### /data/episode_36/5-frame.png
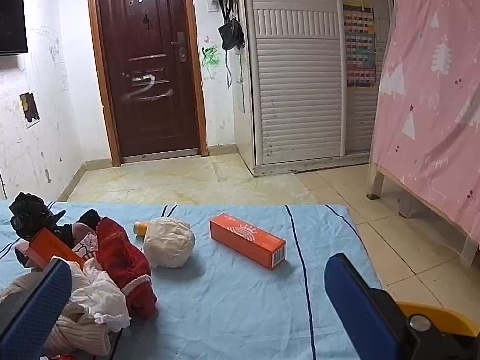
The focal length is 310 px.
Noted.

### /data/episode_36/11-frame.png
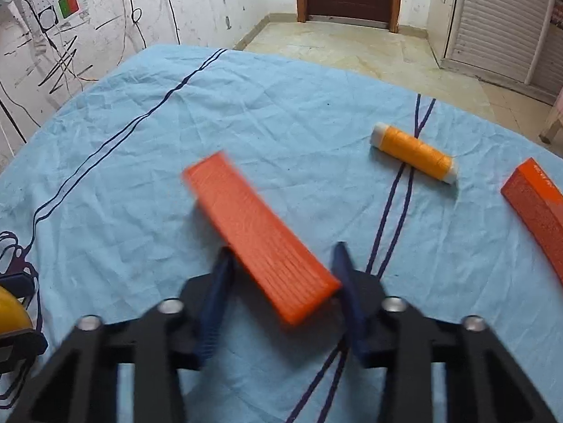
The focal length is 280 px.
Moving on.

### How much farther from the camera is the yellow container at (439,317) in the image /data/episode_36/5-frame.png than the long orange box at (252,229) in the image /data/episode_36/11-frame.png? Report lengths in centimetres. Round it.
18 cm

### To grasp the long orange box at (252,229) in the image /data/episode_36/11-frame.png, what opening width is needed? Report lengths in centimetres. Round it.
2 cm

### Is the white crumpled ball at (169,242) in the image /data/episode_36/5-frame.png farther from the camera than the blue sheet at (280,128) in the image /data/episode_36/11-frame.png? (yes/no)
Yes

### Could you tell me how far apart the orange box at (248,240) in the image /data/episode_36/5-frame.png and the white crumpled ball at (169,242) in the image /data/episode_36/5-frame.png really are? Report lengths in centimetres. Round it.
8 cm

